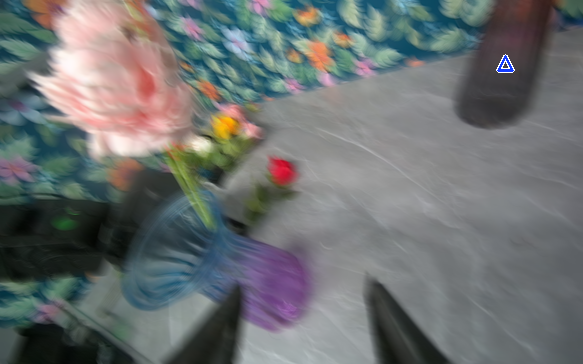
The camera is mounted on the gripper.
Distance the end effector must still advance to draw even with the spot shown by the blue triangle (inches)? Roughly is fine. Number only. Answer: 10
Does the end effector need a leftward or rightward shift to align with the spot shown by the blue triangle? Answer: right
